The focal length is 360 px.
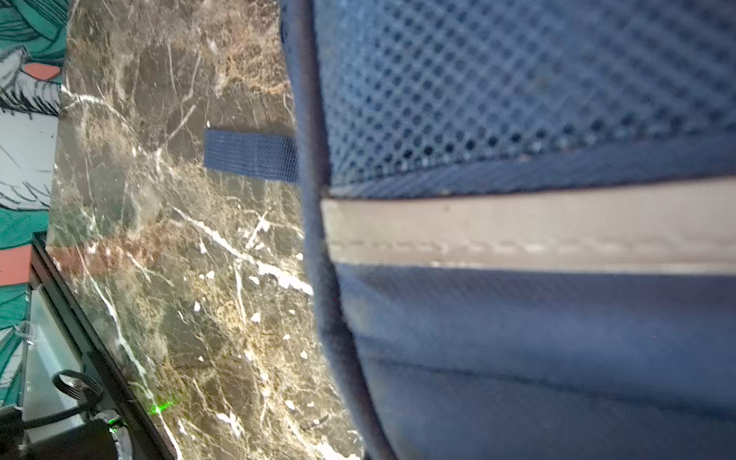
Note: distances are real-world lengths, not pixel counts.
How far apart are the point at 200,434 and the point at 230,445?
39 millimetres

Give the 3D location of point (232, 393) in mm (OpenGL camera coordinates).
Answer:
(-94, -107, -257)

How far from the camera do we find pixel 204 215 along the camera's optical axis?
26.8 cm

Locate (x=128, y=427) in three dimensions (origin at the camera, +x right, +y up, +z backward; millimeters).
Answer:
(-214, -167, -337)

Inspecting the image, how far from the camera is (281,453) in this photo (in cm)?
22.7

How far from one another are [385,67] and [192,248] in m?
0.264

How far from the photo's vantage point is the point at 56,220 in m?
0.452

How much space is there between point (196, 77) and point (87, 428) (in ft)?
0.980

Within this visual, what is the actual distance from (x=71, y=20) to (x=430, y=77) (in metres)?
0.500

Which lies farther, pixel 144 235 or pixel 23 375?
pixel 23 375

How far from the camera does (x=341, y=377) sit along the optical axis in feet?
0.252

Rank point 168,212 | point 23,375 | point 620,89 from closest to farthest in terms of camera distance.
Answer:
point 620,89
point 168,212
point 23,375

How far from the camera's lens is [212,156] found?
246 mm

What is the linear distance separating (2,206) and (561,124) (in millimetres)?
640

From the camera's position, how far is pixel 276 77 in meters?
0.217

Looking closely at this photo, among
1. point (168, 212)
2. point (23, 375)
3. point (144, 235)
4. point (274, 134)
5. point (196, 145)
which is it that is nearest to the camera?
point (274, 134)

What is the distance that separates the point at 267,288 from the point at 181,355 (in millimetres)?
124

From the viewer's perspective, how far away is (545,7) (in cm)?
4.4

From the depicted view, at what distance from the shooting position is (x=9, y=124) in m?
0.450

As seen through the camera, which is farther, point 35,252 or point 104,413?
point 35,252

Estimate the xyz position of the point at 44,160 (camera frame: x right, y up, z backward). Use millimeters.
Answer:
(-405, 82, -488)

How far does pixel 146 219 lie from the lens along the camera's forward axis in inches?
12.62

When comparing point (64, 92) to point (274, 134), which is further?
point (64, 92)
